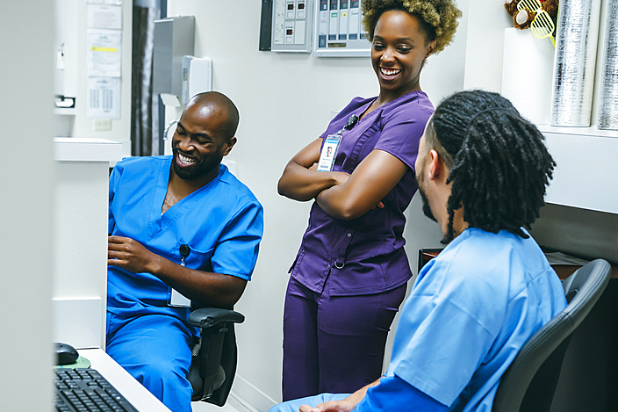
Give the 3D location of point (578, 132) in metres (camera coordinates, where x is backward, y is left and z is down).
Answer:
(-1.93, -0.65, -0.18)

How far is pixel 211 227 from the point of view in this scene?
7.21 feet

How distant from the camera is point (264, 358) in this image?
335 centimetres

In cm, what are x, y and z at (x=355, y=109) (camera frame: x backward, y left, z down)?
(-237, -14, -29)

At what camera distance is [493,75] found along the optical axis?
2.26 m

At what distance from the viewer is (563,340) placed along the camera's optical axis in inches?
46.0

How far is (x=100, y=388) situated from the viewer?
1287mm

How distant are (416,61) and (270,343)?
5.12 ft

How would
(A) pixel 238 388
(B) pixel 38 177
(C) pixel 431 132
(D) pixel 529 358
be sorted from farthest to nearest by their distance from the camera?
(A) pixel 238 388 → (C) pixel 431 132 → (D) pixel 529 358 → (B) pixel 38 177

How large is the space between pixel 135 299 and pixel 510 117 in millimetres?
1164

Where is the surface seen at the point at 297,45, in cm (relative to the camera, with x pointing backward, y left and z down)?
(-307, 5, -63)

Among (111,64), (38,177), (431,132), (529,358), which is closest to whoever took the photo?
(38,177)

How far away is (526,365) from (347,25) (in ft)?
6.15

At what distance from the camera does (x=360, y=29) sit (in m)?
2.71

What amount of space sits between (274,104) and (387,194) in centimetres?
128

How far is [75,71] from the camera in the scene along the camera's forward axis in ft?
18.1

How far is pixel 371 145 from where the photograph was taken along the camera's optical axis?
215 centimetres

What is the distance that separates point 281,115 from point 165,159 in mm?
970

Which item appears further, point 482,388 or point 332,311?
point 332,311

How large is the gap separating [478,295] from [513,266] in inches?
3.8

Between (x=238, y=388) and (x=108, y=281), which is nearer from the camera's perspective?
(x=108, y=281)

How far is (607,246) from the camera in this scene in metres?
2.06

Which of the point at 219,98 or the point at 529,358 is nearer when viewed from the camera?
the point at 529,358
